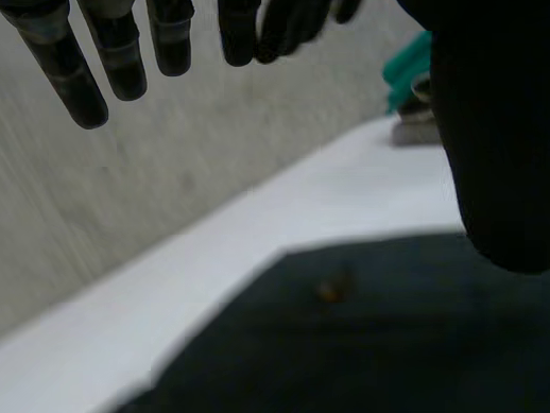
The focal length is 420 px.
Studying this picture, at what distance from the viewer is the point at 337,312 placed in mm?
313

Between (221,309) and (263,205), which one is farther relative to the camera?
(263,205)

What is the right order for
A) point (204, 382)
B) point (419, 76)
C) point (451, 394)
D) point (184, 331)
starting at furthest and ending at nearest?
point (419, 76)
point (184, 331)
point (204, 382)
point (451, 394)

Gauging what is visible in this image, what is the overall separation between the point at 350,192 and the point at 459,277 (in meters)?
0.258

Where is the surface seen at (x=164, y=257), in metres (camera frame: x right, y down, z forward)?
(-0.164, 0.076, 0.608)

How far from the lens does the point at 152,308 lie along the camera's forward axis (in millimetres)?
446

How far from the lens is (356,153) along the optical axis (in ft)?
2.361

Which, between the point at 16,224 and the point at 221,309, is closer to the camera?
the point at 221,309

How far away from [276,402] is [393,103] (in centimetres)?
50.9

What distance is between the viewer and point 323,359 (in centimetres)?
25.4

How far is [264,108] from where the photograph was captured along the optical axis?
0.791 m

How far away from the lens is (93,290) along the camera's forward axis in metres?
0.595

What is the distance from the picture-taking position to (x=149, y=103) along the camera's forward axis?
659mm

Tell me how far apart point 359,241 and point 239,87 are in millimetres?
453

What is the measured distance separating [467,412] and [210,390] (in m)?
0.151

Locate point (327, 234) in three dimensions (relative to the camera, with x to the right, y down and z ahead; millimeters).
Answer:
(56, 30, 452)

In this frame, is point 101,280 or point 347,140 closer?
point 101,280

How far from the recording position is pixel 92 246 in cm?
61.4

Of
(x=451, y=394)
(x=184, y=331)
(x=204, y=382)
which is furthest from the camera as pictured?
(x=184, y=331)

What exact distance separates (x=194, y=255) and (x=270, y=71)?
16.13 inches

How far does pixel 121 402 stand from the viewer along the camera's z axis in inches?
12.06

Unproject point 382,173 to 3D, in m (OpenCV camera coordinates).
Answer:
(0.142, -0.043, 0.562)

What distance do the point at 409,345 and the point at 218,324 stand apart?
171 mm
